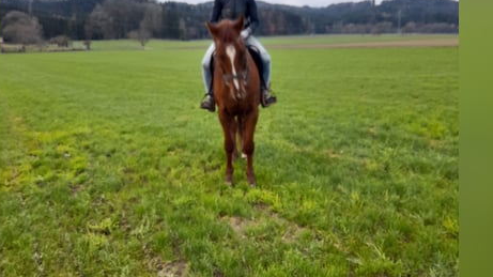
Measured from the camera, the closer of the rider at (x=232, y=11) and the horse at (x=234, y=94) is the horse.
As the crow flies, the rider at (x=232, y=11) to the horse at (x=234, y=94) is 107.7 cm.
